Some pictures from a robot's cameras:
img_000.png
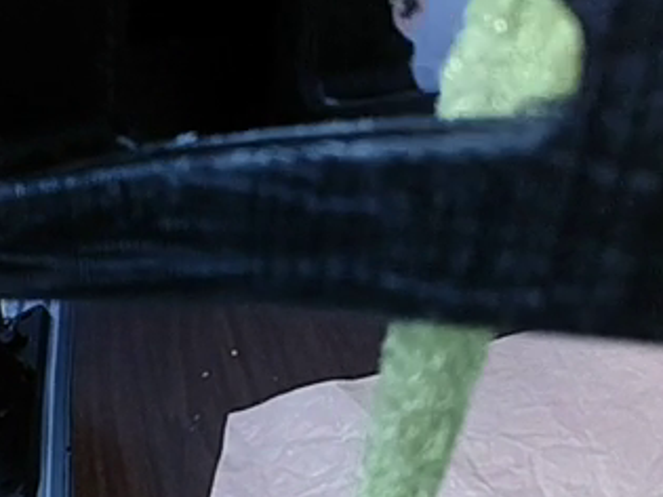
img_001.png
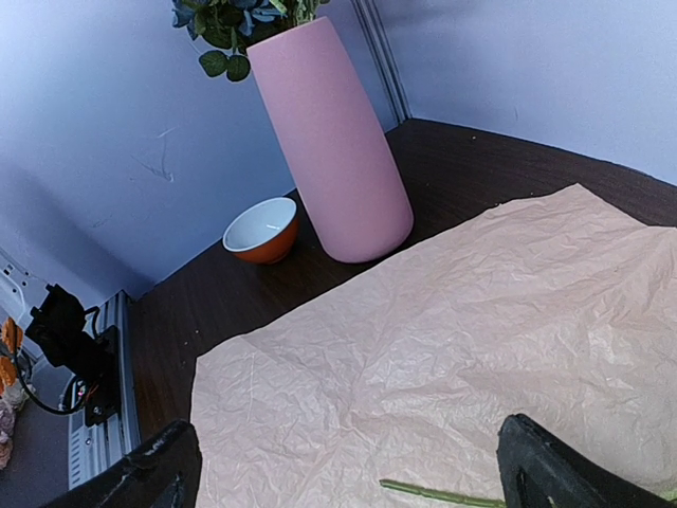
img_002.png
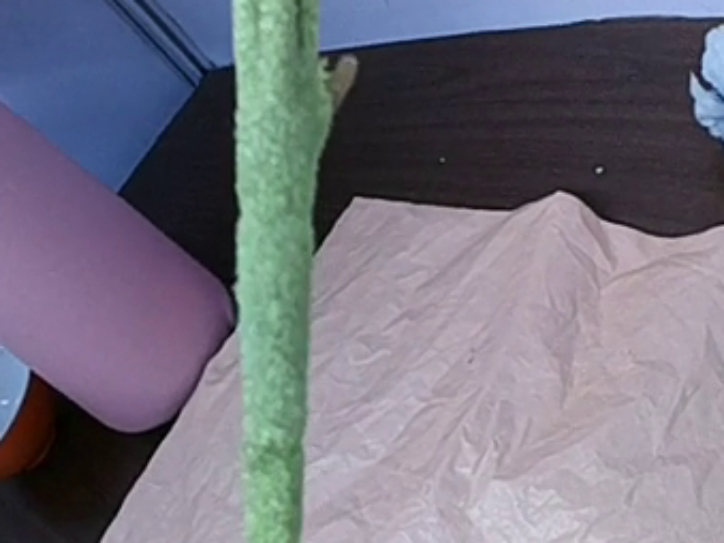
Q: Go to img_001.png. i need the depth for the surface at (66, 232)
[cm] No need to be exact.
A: roughly 53cm
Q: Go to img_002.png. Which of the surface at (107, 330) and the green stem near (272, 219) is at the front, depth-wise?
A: the green stem near (272, 219)
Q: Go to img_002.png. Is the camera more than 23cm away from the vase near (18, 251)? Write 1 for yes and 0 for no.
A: 1
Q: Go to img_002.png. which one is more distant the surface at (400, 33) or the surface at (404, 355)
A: the surface at (400, 33)
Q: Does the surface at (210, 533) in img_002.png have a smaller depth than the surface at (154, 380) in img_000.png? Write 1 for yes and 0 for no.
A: 1
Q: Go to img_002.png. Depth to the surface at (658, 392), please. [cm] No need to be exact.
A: roughly 27cm
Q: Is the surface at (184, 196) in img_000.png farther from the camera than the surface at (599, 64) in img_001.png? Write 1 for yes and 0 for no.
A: 0
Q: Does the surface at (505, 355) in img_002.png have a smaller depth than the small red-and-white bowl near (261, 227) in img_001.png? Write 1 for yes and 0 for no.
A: 1
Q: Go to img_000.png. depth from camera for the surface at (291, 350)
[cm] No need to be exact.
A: roughly 42cm
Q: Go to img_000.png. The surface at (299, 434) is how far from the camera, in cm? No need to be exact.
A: roughly 36cm
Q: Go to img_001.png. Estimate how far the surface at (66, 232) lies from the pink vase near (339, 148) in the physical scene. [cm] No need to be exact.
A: roughly 55cm
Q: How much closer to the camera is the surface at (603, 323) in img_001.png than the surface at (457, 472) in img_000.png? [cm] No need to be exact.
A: 7cm
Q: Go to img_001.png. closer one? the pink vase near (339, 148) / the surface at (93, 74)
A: the pink vase near (339, 148)
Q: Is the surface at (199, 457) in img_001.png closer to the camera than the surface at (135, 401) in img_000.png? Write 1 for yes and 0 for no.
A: 1
